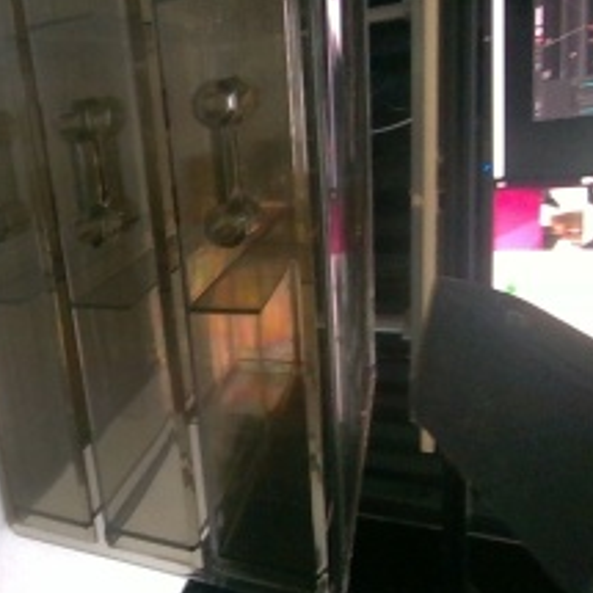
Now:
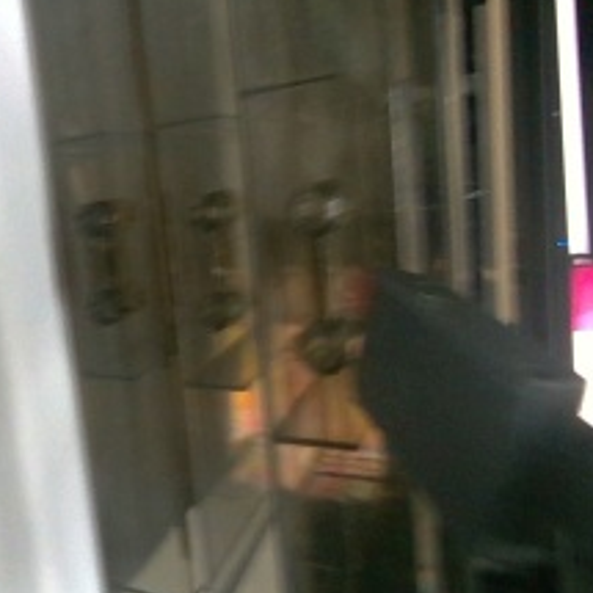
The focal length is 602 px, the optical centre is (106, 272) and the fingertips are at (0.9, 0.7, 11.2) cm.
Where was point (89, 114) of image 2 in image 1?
out of view
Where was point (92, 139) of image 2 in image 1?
out of view
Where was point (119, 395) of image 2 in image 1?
[7, 320]
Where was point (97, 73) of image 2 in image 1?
out of view
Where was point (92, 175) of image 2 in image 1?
out of view
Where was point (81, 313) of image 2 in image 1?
out of view
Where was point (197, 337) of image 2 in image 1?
[79, 256]
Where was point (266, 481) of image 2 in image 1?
[170, 401]
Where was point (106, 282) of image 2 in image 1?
out of view
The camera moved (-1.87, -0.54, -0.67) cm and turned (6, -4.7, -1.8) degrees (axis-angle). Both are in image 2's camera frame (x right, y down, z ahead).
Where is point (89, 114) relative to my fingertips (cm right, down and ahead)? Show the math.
Match in image 1: out of view, so can't triangulate
Depth by eye ≈ 16.8 cm
Right of the camera = (x − centre x) × depth / focal length = (89 − 106) × 16.8 / 602 = -0.5 cm
Down from the camera = (y − centre y) × depth / focal length = (114 − 272) × 16.8 / 602 = -4.4 cm
From the fingertips = (right, down, depth) − fingertips = (-0.5, -4.4, 16.8) − (0.9, 0.7, 11.2) = (-1.4, -5.1, 5.6) cm
If I closed now, would that point be between the fingertips? no
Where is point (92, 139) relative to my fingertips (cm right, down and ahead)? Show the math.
Match in image 1: out of view, so can't triangulate
Depth by eye ≈ 16.9 cm
Right of the camera = (x − centre x) × depth / focal length = (92 − 106) × 16.9 / 602 = -0.4 cm
Down from the camera = (y − centre y) × depth / focal length = (139 − 272) × 16.9 / 602 = -3.7 cm
From the fingertips = (right, down, depth) − fingertips = (-0.4, -3.7, 16.9) − (0.9, 0.7, 11.2) = (-1.3, -4.4, 5.7) cm
If I closed now, would that point be between the fingertips? no
